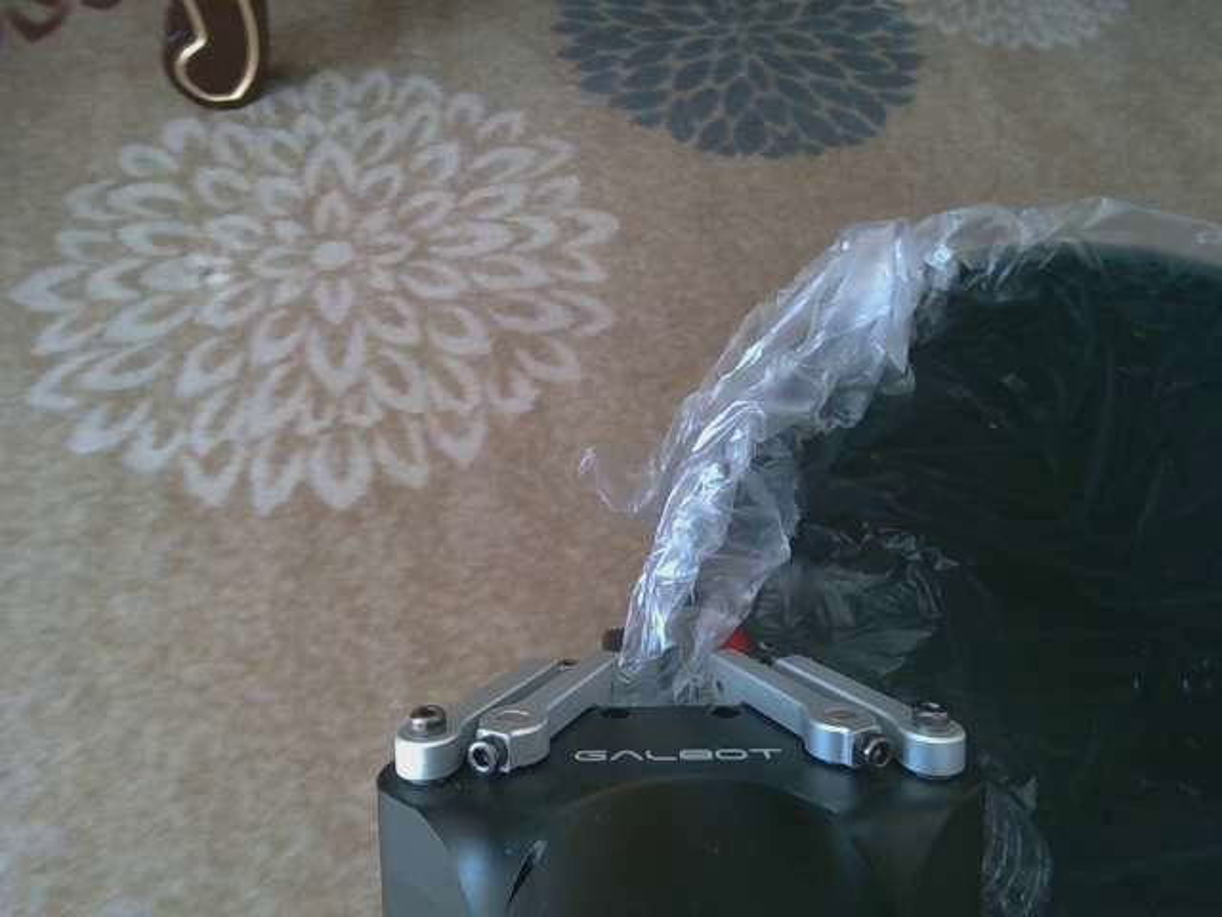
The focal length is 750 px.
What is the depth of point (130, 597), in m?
0.46
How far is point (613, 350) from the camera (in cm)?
56.9
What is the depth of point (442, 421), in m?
0.53
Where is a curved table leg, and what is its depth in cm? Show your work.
Location: (214, 58)
Edges: (165, 53), (266, 53)
Size in pixels = 266 - 165 = 101 px
True size ≈ 7.9 cm
Distance from the camera = focal length · true size / size in pixels = 750 · 7.9 / 101 = 58.7 cm
